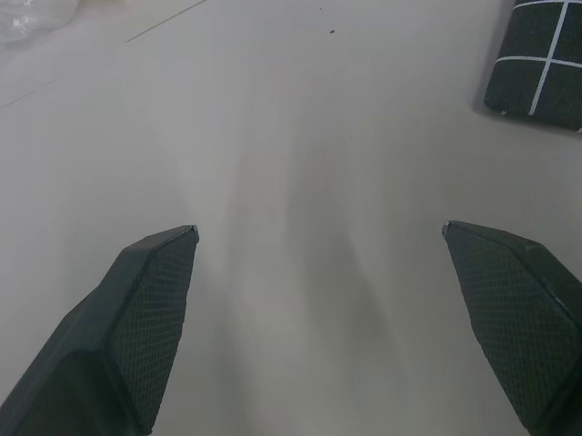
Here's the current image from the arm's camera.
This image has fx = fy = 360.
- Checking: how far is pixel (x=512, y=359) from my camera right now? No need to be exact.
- Around 71 millimetres
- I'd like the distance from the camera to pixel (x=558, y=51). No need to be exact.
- Around 168 millimetres
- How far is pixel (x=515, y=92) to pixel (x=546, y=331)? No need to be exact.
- Around 145 millimetres
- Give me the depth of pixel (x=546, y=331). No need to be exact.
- Around 62 millimetres
